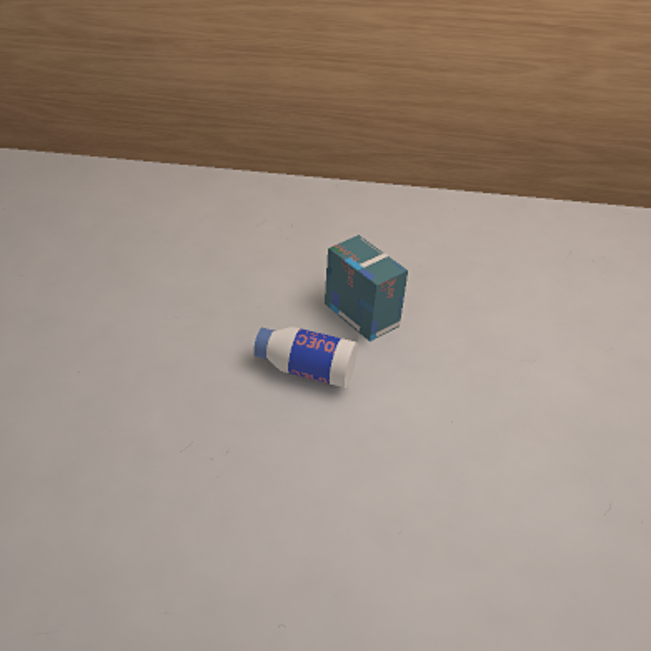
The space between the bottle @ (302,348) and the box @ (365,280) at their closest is 4.0 cm.
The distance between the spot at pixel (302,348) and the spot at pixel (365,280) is 9.8 cm.
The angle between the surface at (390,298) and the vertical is 0 deg.
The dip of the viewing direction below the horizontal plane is 41 deg.
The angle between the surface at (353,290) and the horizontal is 90 deg.
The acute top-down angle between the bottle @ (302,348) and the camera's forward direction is 75 deg.
